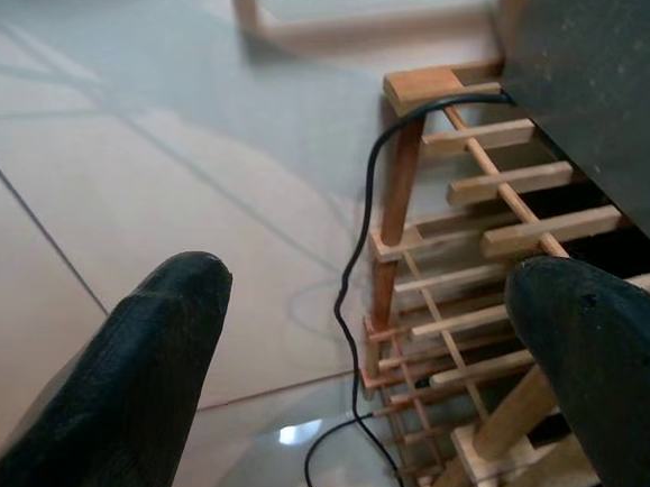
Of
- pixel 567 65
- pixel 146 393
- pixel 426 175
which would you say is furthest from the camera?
pixel 426 175

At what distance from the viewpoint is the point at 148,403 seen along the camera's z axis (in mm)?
64

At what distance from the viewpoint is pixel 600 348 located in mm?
72

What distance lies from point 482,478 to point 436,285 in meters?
0.173

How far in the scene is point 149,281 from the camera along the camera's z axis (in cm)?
8.1

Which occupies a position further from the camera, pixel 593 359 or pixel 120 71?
pixel 120 71

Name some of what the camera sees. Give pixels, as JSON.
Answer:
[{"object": "black cable", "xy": [338, 305]}]

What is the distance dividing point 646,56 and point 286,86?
0.218 meters

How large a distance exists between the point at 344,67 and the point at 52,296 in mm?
348

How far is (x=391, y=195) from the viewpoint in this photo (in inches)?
15.91

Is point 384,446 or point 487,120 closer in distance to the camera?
point 487,120

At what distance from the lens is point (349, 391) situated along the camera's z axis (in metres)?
0.773

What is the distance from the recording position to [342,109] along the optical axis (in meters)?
0.351

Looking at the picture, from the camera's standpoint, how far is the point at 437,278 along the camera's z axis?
437mm

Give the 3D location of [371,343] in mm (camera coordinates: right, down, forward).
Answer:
(63, 140, 625)

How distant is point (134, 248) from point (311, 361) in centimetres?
35.9

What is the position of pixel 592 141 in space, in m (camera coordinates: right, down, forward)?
(0.149, -0.057, 0.245)

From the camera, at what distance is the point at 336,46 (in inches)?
12.20
